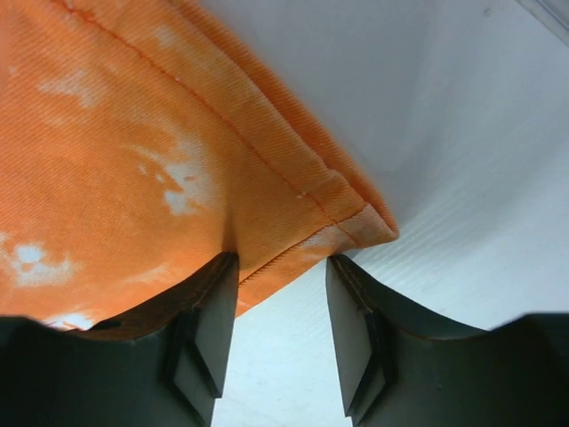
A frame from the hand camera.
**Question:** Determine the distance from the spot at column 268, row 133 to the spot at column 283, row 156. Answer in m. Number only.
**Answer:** 0.009

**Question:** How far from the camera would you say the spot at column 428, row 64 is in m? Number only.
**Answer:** 0.094

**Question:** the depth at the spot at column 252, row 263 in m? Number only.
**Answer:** 0.143

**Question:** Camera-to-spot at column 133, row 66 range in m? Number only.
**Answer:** 0.090

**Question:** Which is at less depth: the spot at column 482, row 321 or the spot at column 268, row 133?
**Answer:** spot at column 268, row 133

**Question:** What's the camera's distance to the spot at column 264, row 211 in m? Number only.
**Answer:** 0.126

